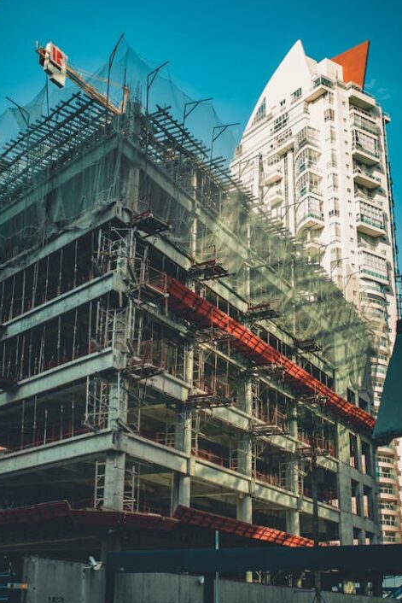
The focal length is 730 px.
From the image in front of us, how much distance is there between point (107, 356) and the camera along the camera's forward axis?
40.3m

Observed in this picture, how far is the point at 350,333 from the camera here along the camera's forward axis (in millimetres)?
73740

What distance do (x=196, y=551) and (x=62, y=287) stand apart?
32.1 metres

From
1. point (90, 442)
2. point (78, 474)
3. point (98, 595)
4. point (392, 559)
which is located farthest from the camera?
point (78, 474)

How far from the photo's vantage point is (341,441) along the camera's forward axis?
69096mm

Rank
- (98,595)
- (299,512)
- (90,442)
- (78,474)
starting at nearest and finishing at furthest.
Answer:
(98,595)
(90,442)
(78,474)
(299,512)

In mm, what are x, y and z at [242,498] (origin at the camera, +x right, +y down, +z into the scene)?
(2903, 13653, 50698)

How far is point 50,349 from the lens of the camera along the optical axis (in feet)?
165

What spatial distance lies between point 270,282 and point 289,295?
3.98 meters

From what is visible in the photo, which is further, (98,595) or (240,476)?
(240,476)

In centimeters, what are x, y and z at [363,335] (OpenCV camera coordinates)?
(1681, 348, 7562)

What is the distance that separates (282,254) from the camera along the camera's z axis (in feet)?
202

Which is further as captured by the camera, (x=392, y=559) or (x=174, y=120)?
(x=174, y=120)

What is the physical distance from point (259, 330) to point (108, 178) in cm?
2073

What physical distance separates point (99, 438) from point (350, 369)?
40588 mm

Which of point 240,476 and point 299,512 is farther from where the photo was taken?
point 299,512

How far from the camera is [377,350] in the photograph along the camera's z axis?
3128 inches

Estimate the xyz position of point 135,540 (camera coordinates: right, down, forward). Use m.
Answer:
(-3.74, 13.58, 41.59)

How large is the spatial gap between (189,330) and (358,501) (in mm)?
33442

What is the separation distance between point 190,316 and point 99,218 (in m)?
8.60

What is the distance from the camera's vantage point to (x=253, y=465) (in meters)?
55.2

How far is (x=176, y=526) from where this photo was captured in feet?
134

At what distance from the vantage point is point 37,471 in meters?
46.3
